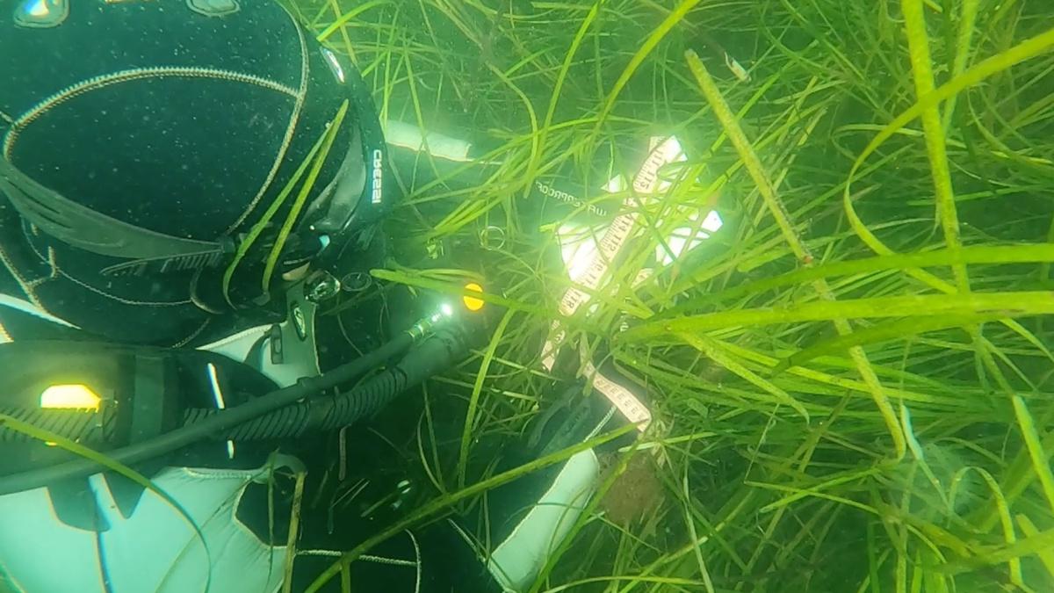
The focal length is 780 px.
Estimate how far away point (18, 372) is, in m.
0.391
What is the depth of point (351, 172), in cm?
45.8
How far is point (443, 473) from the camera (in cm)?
69.9
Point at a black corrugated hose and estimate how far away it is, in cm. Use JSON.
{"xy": [347, 401], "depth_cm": 48.4}
